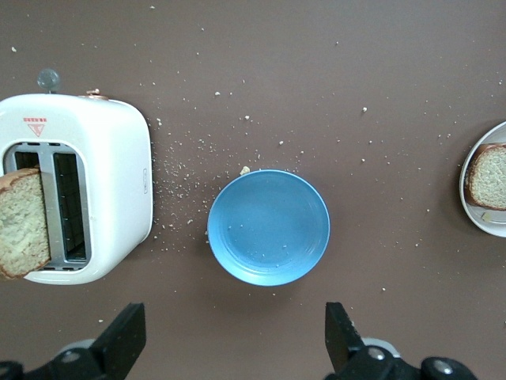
I need to line up with the toaster at column 88, row 142. How far sideways?
(A) right 16.9 centimetres (B) left 16.9 centimetres
B

How far should the hand move laterally to line up with the blue plate at column 269, row 223?
(A) left 3.4 centimetres (B) right 3.4 centimetres
B

How far in front of the end effector tip, along its axis, is the blue plate at column 269, row 223?
(A) 16.8 centimetres (B) 34.8 centimetres
B

How far forward, along the gripper's axis, is the toaster at column 88, row 142 from the tips of the jaws?
(A) 3.9 centimetres (B) 8.2 centimetres (C) 17.2 centimetres (D) 1.9 centimetres
C

